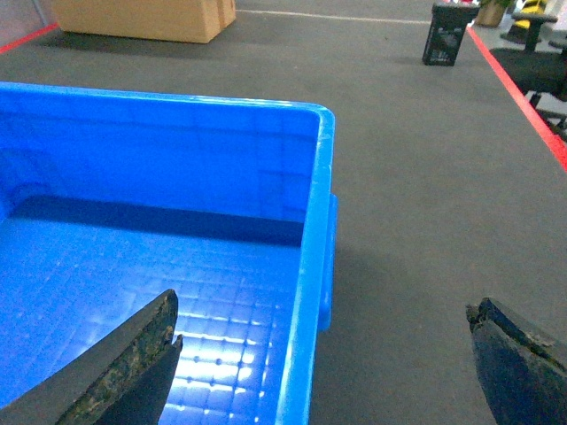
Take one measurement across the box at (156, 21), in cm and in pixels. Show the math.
Real size ~ 49.4 cm
Opposite edges: (58, 21), (232, 21)
Size in the image = 232 - 58 = 174 px
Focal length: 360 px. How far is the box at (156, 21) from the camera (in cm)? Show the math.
Distance from the camera = focal length * real size / size in the image = 360 * 49.4 / 174 = 102.2 cm
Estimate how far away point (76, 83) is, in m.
0.792
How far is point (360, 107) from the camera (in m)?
0.740
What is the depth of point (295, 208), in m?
0.433
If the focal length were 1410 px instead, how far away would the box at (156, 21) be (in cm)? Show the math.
Distance from the camera = focal length * real size / size in the image = 1410 * 49.4 / 174 = 400.3 cm
